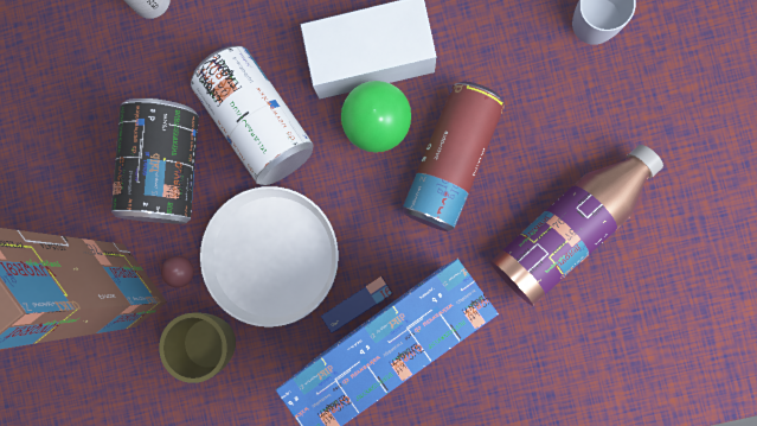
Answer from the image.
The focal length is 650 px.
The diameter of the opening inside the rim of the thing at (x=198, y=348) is 5.7 centimetres.
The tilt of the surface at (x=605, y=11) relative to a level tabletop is 0 deg.
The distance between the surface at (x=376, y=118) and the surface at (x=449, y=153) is 7.4 centimetres.
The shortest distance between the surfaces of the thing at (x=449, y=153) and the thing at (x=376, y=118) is 2.3 centimetres.
